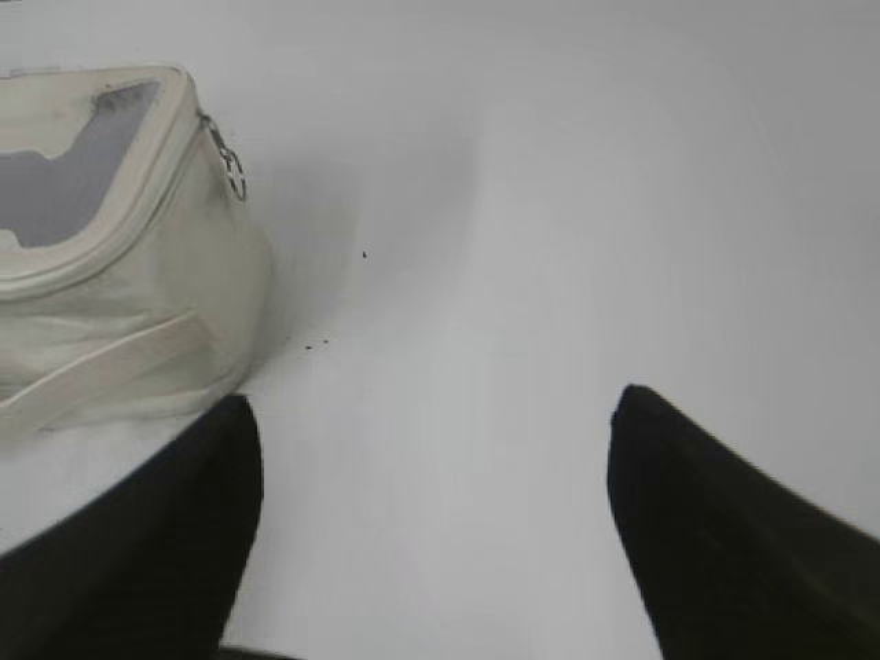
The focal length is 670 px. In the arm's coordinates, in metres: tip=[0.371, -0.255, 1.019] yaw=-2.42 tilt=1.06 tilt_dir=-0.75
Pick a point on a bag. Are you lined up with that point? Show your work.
Bag: pixel (135, 264)
Spot straight below the gripper: (525, 654)
Error right in the picture ≈ -0.143 m
Error up in the picture ≈ 0.135 m
Picture right, in the arm's axes = (cos(yaw), sin(yaw)) = (cos(-2.42), sin(-2.42)) = (-0.751, -0.661)
Picture up, in the arm's axes = (-sin(yaw), cos(yaw)) = (0.661, -0.751)
Move = error right * picture right + error up * picture up = -0.143 * (-0.751, -0.661) + 0.135 * (0.661, -0.751) = (0.197, -0.007) m
Goal = tip + move = (0.371, -0.255) + (0.197, -0.007) = (0.568, -0.262) m
Distance to move = sqrt(0.197^2 + (-0.007)^2) = 0.197 m
Lined up (within 0.02 m)? 0.197 >= 0.02, so no
